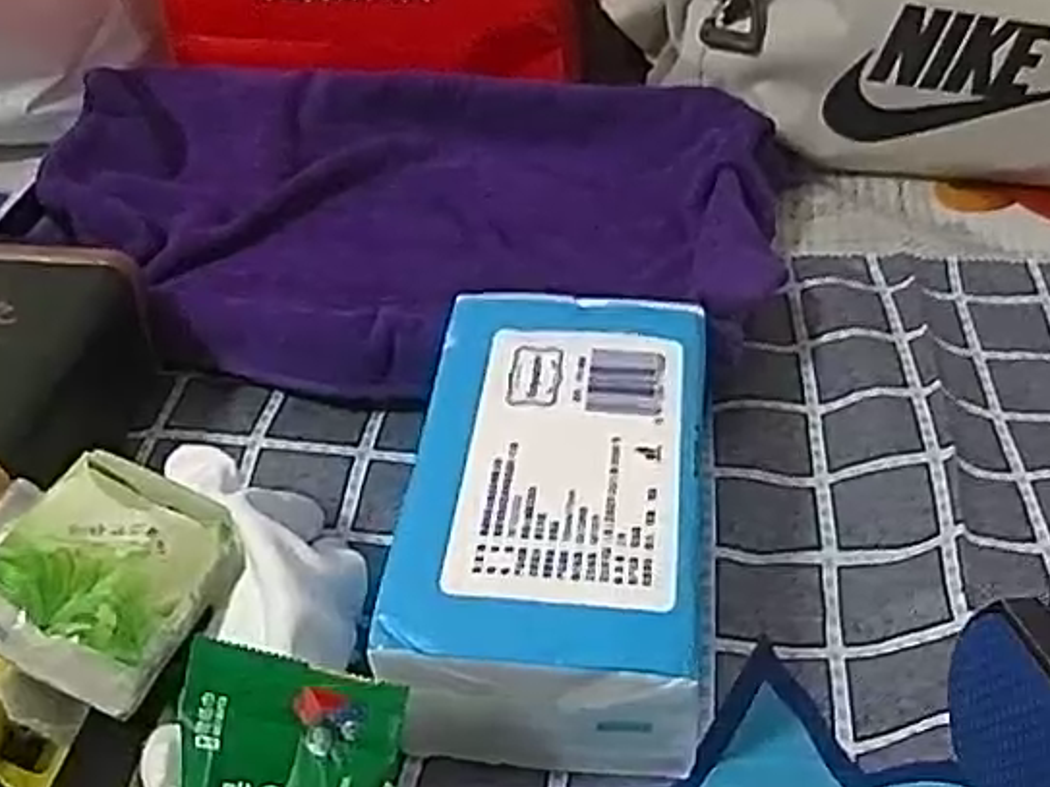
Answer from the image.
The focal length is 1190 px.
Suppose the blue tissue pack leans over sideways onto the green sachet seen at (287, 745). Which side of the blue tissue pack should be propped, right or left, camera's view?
Left
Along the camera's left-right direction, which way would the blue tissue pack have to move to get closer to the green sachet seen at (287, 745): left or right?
Left
